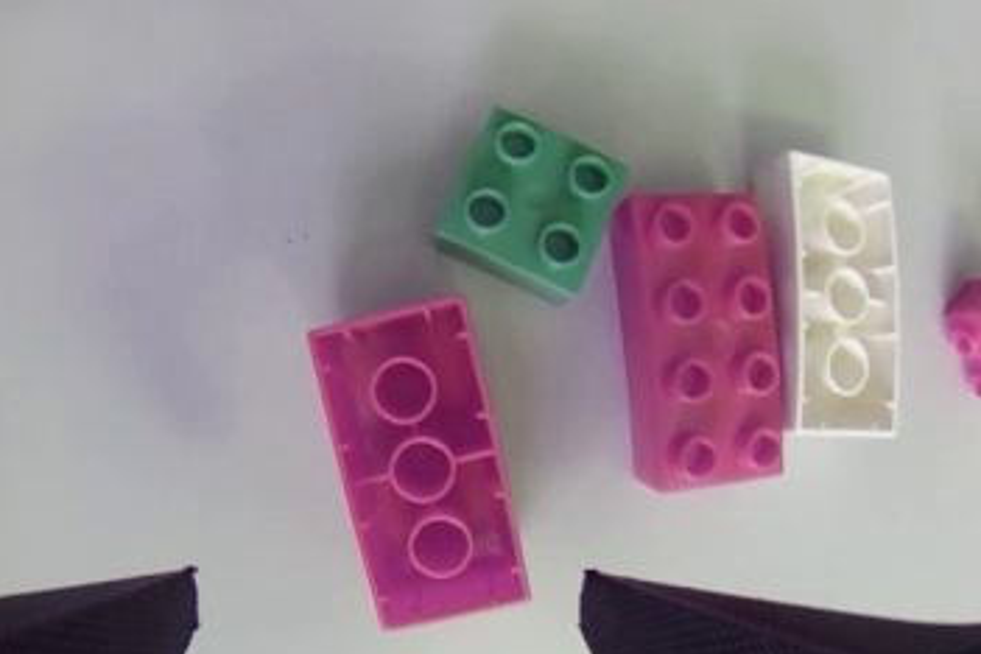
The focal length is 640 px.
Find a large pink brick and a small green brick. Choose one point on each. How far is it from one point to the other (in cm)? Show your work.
Large pink brick: pixel (406, 409), depth ≈ 12.4 cm
Small green brick: pixel (538, 194), depth ≈ 12.0 cm
Offset in the image plane ≈ 5.1 cm
Depth offset = 12.4 - 12.0 = 0.4 cm
Distance = √(offset in the image plane² + depth offset²) = √(5.1² + 0.4²) = 5.1 cm
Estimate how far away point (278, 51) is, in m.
0.14
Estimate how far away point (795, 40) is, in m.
0.13
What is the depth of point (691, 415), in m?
0.12
